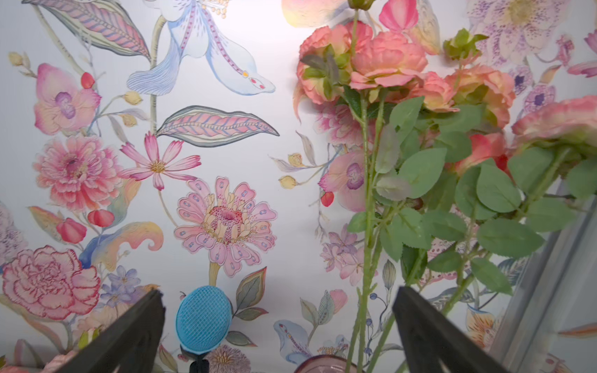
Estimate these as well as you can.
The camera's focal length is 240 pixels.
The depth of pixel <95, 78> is 271 mm.
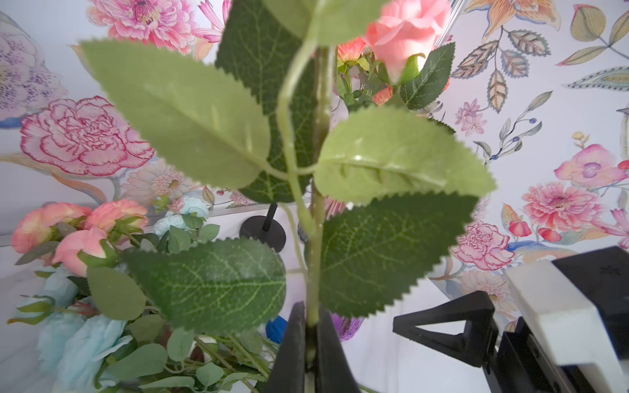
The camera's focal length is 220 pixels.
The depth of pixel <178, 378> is 241 mm.
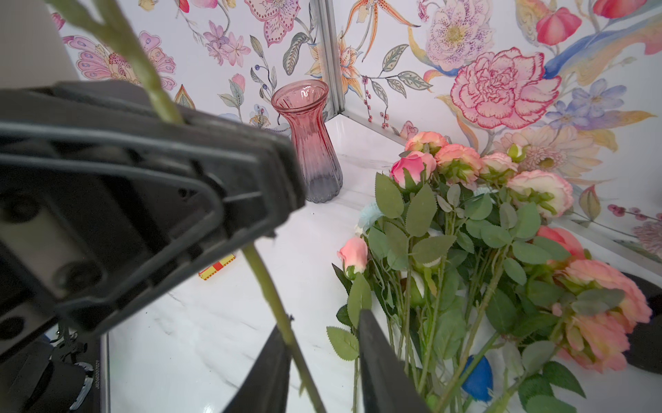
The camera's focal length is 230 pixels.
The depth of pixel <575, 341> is 254 mm.
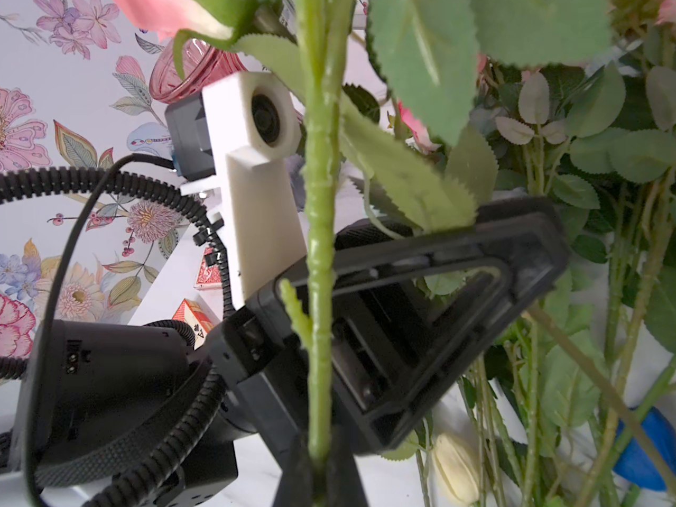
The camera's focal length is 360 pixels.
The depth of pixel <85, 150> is 522 mm.
